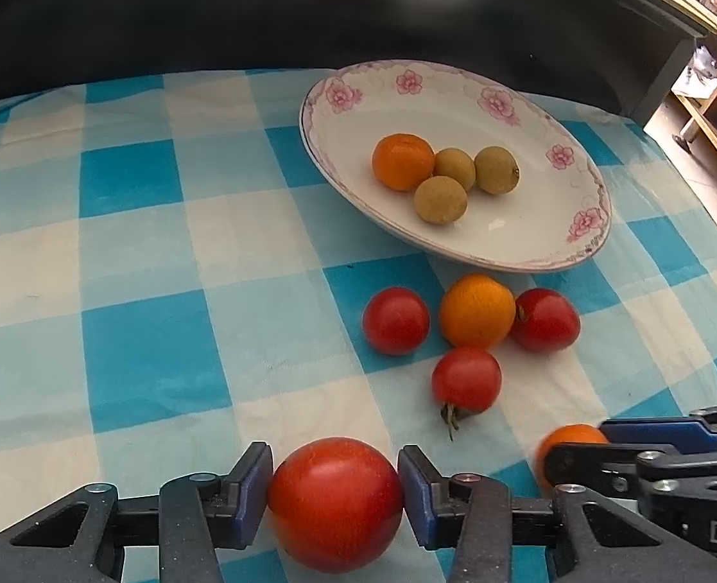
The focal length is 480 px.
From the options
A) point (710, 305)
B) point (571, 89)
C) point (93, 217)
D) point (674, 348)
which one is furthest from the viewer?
point (571, 89)

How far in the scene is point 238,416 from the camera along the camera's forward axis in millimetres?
172

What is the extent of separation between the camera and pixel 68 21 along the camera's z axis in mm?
232

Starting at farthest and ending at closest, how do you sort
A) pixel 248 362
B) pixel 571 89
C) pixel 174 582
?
pixel 571 89 → pixel 248 362 → pixel 174 582

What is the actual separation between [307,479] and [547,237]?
0.196m

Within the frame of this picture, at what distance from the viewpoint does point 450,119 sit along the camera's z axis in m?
0.304

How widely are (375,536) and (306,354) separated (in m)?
0.091

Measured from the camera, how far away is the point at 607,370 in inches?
8.83

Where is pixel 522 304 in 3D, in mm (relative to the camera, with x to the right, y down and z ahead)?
(75, 5, 213)

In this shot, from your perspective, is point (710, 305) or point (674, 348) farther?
point (710, 305)

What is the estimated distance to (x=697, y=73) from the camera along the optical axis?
40.24 inches

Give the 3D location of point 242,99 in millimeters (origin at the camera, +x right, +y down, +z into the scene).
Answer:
(-74, -126, 290)

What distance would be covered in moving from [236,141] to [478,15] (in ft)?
0.647

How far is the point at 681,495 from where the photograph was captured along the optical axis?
3.60 inches

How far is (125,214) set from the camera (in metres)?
0.216

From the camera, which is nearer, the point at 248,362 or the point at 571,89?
the point at 248,362

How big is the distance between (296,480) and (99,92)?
28.8 cm

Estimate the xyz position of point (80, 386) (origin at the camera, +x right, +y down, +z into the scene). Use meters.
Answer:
(-0.108, 0.035, 0.162)

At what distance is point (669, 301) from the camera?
0.865ft

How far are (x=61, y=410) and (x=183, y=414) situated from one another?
0.050 meters

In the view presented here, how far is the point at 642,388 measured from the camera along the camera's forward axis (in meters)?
0.222

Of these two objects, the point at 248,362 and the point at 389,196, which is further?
the point at 389,196

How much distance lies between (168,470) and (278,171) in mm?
167
